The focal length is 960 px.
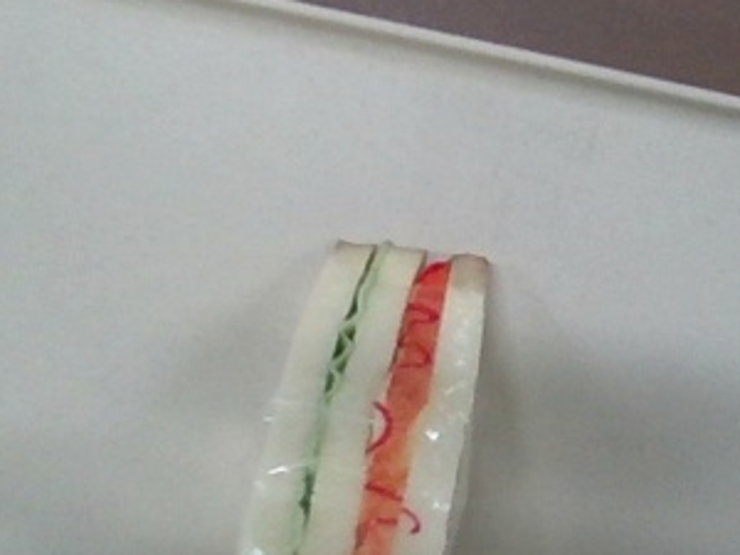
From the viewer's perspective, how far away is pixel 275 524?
21.6 cm

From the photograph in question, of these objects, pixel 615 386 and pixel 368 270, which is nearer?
pixel 368 270

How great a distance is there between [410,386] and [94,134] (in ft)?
0.424

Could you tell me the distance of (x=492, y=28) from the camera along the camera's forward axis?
280 mm

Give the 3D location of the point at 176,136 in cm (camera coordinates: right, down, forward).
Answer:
(-5.6, -4.1, 29.0)

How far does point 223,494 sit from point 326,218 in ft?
0.307

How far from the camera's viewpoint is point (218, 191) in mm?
291

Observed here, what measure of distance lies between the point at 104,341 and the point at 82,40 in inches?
3.48

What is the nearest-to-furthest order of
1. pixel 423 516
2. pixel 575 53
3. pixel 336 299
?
1. pixel 423 516
2. pixel 336 299
3. pixel 575 53

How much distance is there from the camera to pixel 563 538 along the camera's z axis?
0.964 ft

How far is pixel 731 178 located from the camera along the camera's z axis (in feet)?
0.909

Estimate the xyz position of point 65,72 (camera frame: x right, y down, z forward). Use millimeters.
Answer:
(-88, -59, 291)

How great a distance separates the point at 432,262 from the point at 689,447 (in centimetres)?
9.8

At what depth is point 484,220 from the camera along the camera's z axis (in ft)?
0.934

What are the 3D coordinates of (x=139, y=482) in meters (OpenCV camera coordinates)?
(-0.073, 0.065, 0.304)

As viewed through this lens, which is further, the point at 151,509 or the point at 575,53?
the point at 151,509

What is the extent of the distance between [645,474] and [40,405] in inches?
7.50

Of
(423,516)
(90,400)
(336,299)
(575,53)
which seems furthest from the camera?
(90,400)

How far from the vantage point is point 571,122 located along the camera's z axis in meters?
0.280

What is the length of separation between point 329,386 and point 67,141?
0.121 meters

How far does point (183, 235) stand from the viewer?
29.3cm

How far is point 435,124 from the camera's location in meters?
0.283
